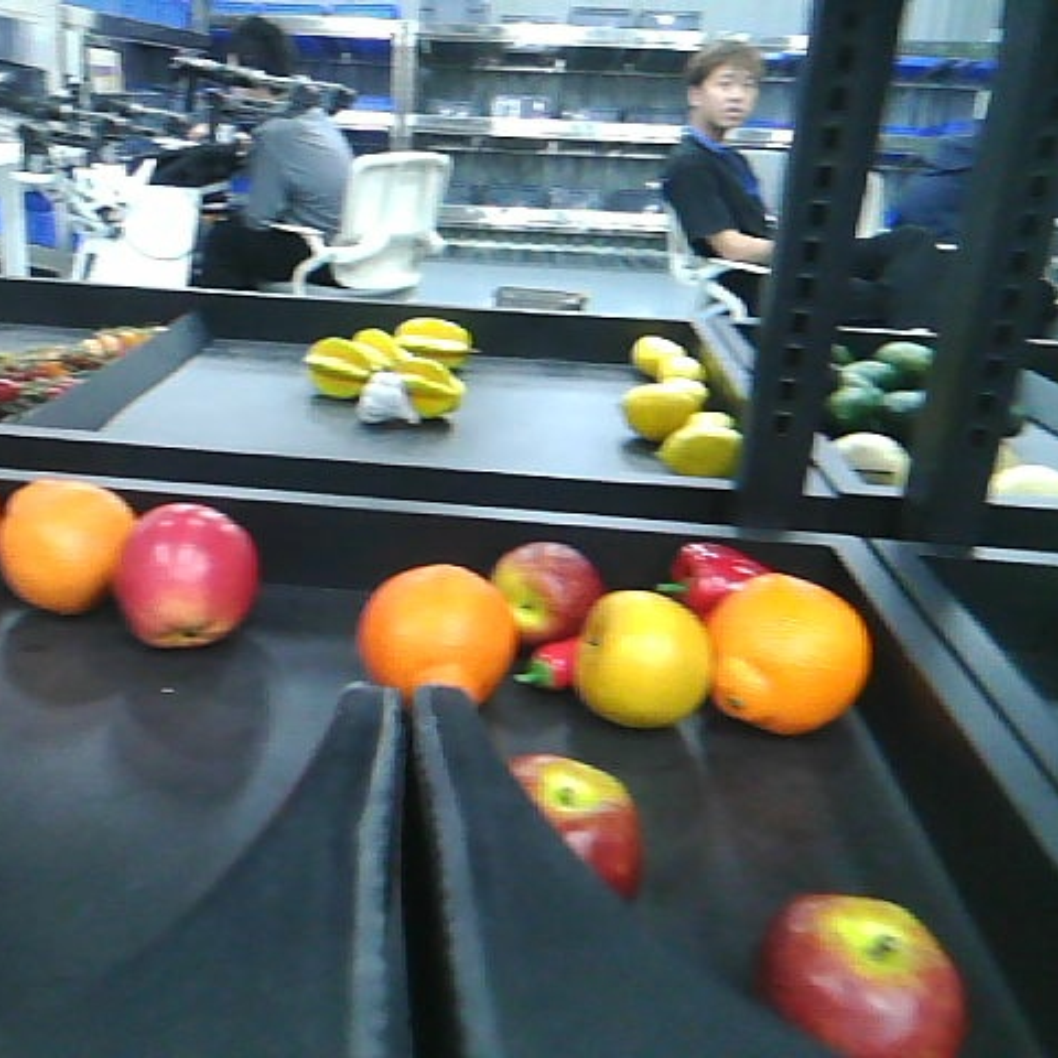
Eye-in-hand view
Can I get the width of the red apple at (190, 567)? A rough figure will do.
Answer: 9 cm
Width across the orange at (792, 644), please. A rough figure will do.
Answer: 9 cm
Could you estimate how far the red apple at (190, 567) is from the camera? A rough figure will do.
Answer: 71 cm
